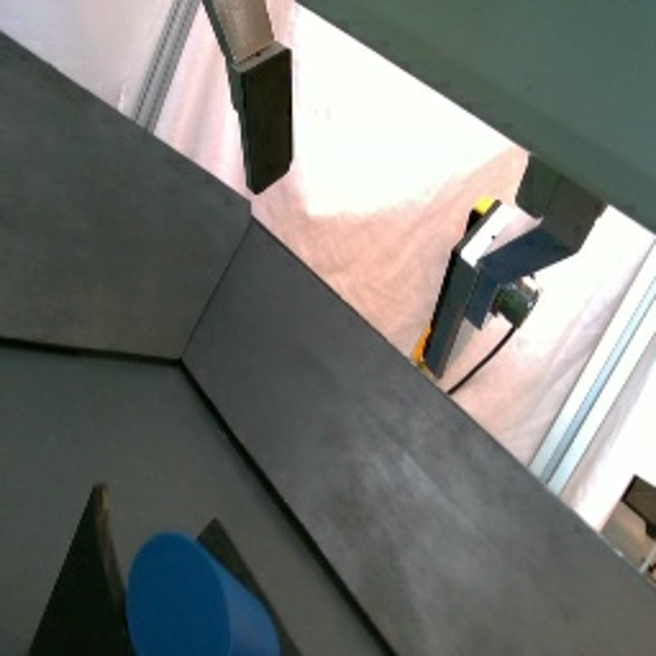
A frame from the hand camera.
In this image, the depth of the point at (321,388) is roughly 46.1 centimetres.
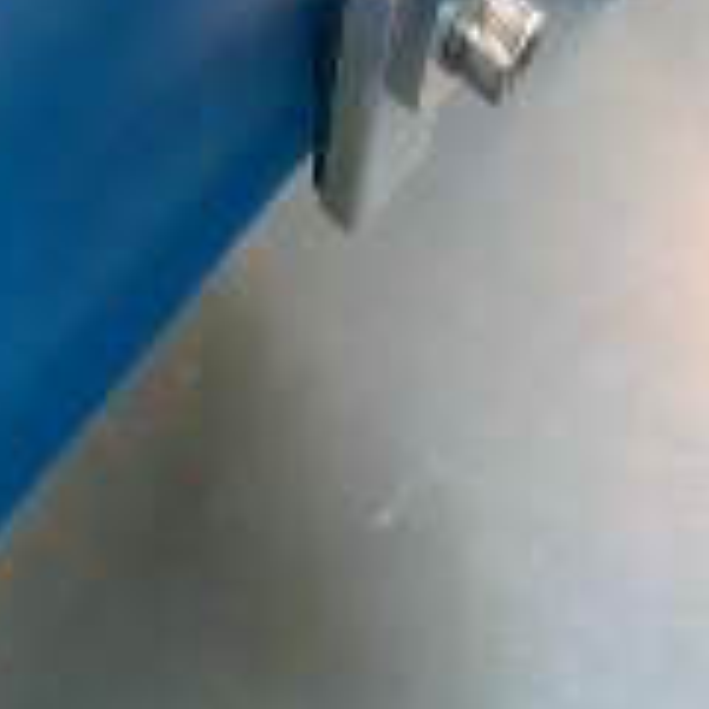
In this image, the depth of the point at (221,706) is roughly 16.4 centimetres.
